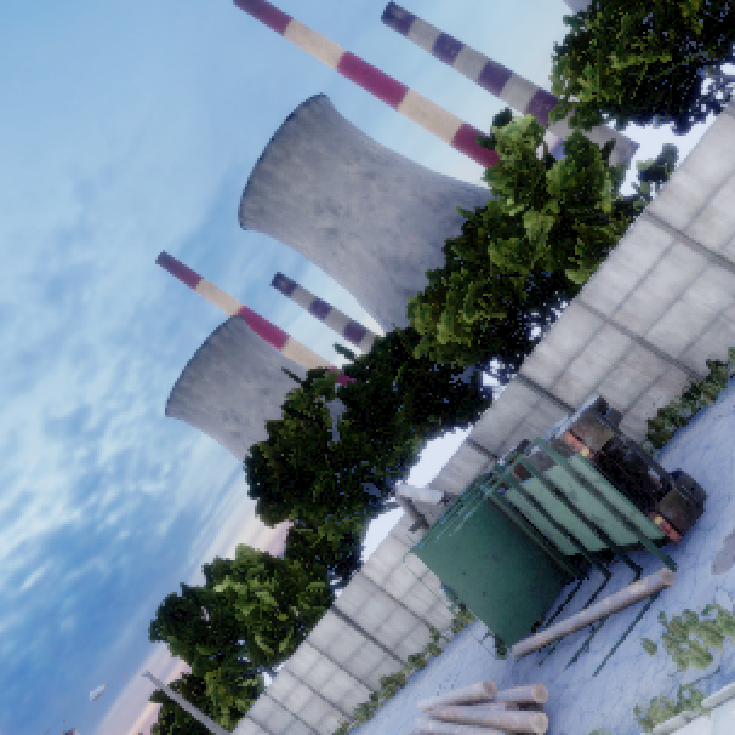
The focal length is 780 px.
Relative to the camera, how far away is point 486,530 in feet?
64.2

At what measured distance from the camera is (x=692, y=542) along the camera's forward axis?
14.6 m

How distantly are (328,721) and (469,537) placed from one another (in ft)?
66.6

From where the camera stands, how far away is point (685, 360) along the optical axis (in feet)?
62.4

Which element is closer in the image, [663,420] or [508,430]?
[663,420]

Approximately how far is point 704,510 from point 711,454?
76.0 inches

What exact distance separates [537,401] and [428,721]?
8.54 m

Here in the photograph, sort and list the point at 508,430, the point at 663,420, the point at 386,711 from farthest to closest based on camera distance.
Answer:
1. the point at 386,711
2. the point at 508,430
3. the point at 663,420

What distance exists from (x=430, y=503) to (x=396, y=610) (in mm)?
7245

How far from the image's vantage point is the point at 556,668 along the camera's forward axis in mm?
16856

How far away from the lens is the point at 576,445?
48.7 ft

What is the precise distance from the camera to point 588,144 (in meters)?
20.1

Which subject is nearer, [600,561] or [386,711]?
[600,561]

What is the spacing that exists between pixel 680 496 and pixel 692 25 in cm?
1103

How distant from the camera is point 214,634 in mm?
40818

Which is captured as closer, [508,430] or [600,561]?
[600,561]

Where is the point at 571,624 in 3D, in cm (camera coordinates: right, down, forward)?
(415, 520, 1636)

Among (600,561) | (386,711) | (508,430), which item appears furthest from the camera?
(386,711)

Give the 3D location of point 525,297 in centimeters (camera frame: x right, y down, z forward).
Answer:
(442, -206, 2192)

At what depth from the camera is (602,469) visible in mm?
14755

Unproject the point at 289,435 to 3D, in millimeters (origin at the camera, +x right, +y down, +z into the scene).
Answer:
(-2975, 2477, 29582)

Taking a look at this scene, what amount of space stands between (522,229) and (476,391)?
31.3 feet

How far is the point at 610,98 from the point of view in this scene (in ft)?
64.9
